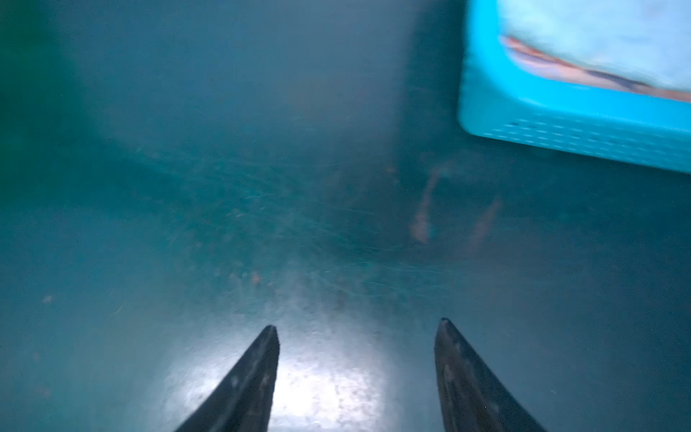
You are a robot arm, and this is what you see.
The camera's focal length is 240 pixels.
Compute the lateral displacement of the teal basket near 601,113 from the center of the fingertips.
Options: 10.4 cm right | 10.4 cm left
10.4 cm right

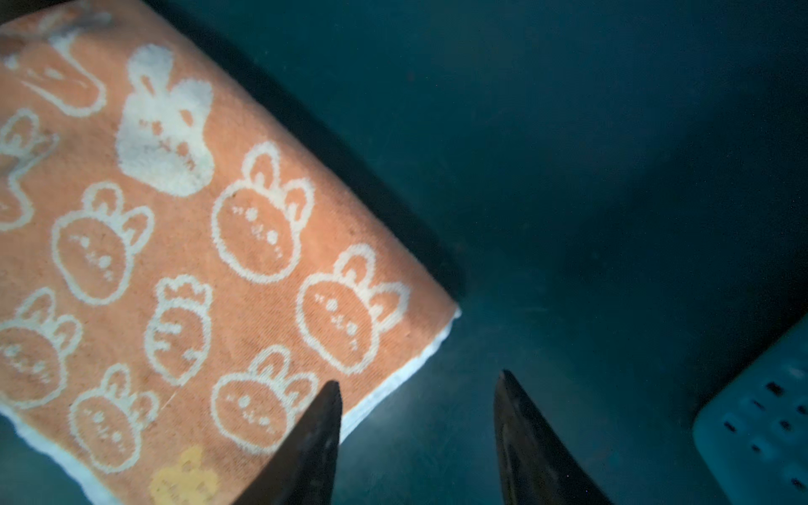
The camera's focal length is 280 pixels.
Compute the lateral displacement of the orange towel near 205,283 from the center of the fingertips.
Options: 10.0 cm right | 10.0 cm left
10.0 cm left

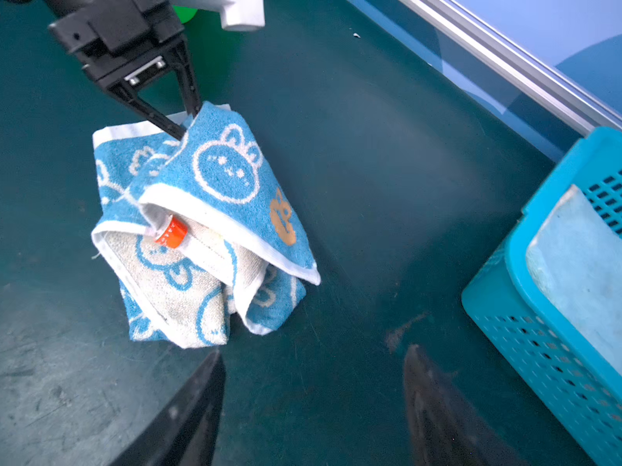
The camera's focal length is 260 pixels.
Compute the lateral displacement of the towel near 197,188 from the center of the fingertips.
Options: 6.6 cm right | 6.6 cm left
6.6 cm left

